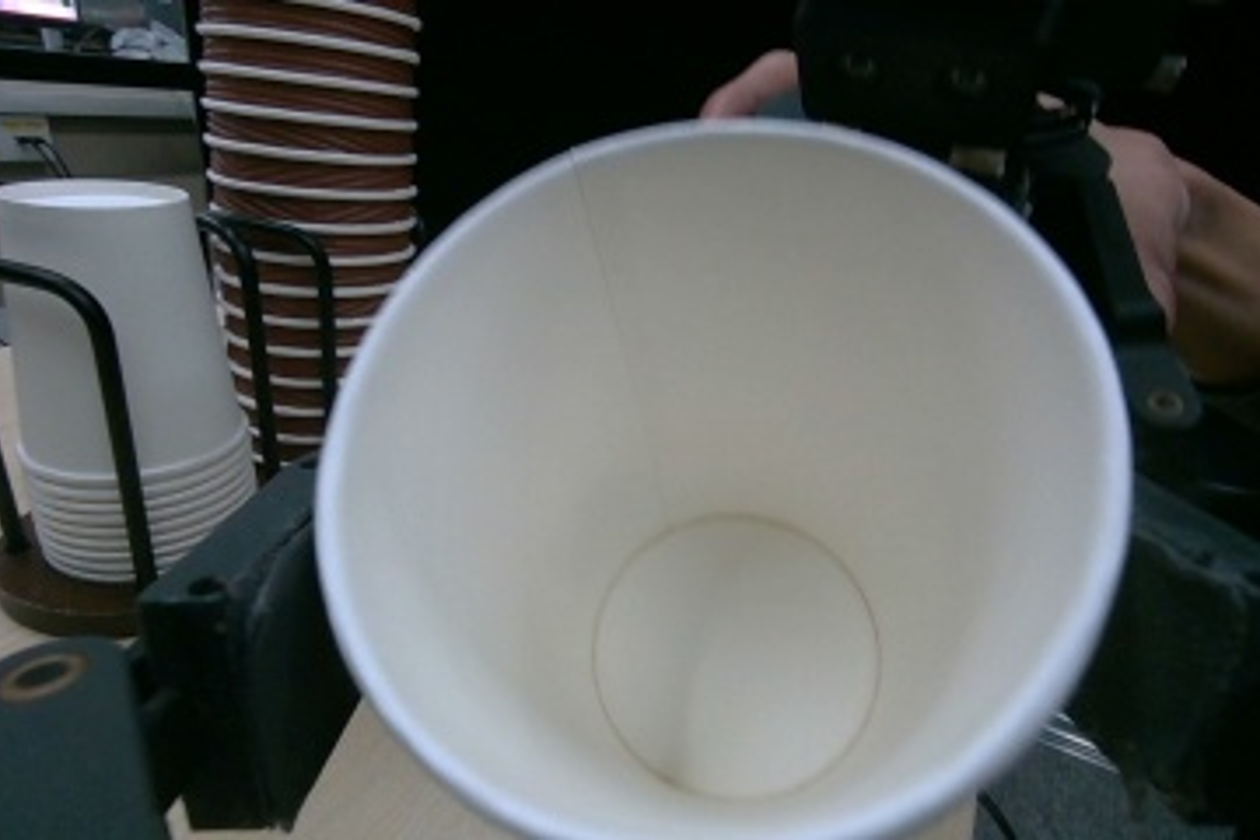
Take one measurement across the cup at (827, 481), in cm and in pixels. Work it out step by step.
Real size ≈ 7.1 cm
Opposite edges: (320, 481), (1132, 481)
Size in the image = 1132 − 320 = 812 px
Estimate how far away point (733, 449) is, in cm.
11.2
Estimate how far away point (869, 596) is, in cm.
10.8
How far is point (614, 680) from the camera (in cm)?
11.8
